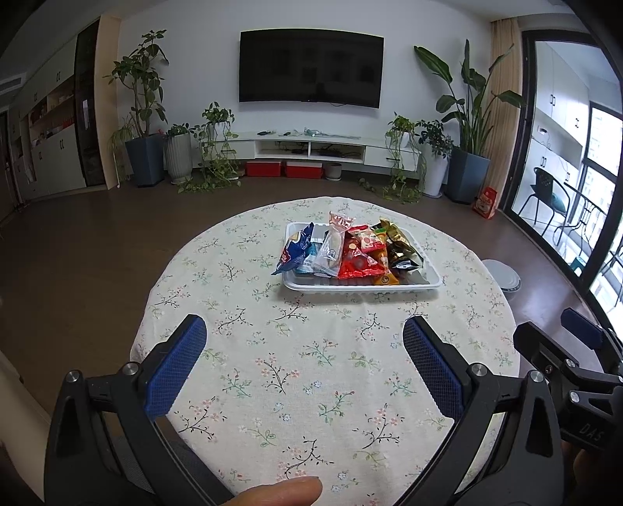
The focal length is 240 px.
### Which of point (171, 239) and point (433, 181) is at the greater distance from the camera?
point (433, 181)

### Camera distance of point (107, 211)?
169 cm

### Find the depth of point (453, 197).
206 cm

